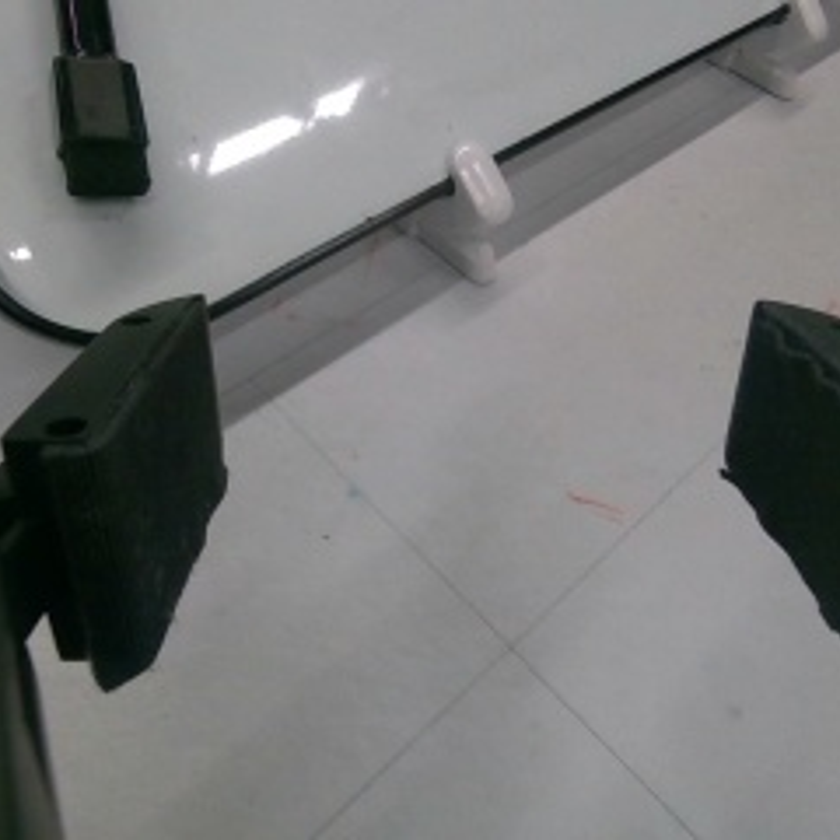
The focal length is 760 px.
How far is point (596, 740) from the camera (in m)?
0.148
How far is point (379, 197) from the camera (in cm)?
18.6
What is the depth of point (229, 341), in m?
0.198
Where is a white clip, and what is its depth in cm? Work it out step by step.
Position in the image: (460, 218)
Endpoints: (450, 261), (498, 168)
Span in the image = sqrt((498 - 450)^2 + (261 - 168)^2) = 105 px
Real span: about 3.0 cm
Distance = focal length * real span / span in the image = 760 * 3.0 / 105 = 21.7 cm
